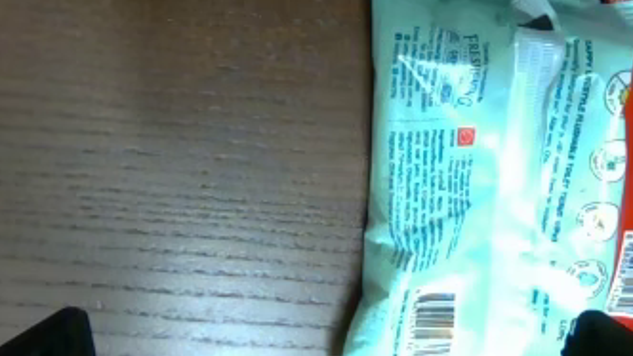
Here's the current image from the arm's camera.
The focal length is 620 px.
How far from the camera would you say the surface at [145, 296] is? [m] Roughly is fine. roughly 0.19 m
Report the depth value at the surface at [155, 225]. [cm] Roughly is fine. roughly 18 cm
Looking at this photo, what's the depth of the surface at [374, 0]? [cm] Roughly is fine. roughly 16 cm
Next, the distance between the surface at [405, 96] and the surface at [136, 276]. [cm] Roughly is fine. roughly 9 cm
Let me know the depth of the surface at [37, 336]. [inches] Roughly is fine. roughly 3 in
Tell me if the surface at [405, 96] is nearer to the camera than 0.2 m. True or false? true
